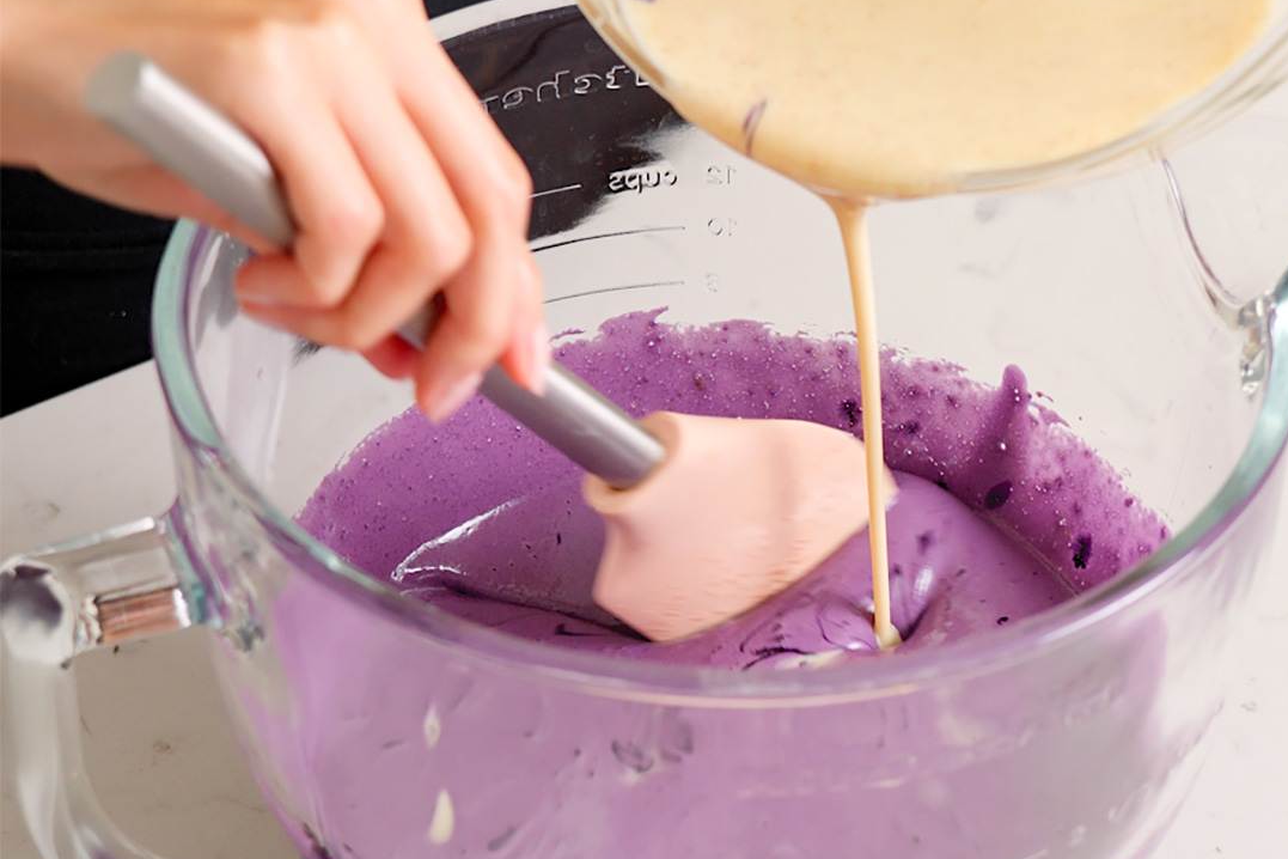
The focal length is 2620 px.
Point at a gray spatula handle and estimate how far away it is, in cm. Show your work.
Position in the image: (266, 212)
Opposite edges: (98, 73), (645, 474)
Size in the image = √((645 - 98)² + (474 - 73)²) = 678 px
Actual size ≈ 11.7 cm
Distance from the camera = focal length · actual size / size in the image = 2620 · 11.7 / 678 = 45.2 cm
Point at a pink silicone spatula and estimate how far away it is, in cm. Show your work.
Position in the image: (641, 477)
Opposite edges: (91, 80), (809, 568)
Size in the image = √((809 - 91)² + (568 - 80)²) = 868 px
Actual size ≈ 20.5 cm
Distance from the camera = focal length · actual size / size in the image = 2620 · 20.5 / 868 = 61.9 cm
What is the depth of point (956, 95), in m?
0.540
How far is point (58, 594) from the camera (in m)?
0.505
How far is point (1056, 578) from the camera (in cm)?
66.4
